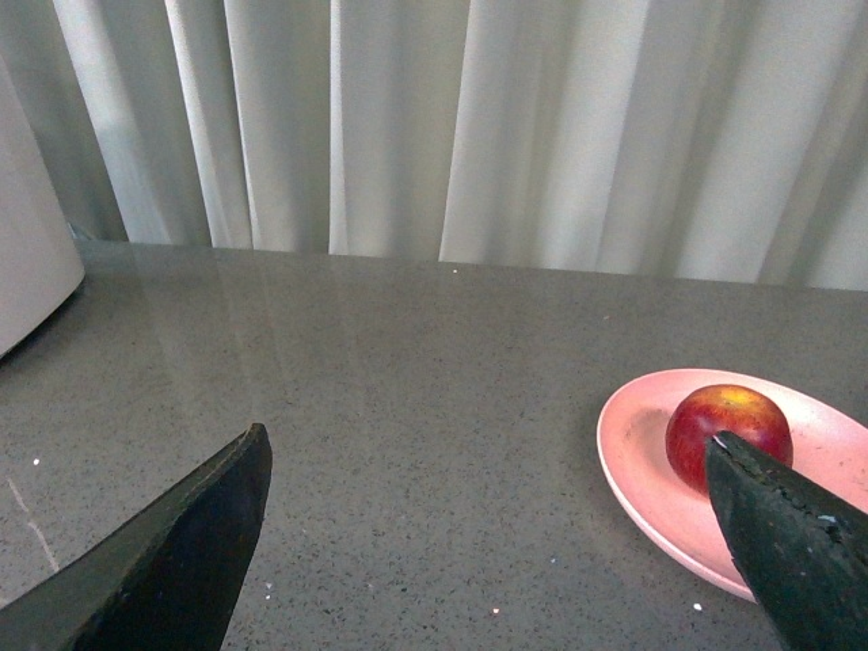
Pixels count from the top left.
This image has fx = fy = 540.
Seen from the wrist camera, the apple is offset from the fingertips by 0.19 metres right.
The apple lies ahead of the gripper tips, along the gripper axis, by 0.22 metres.
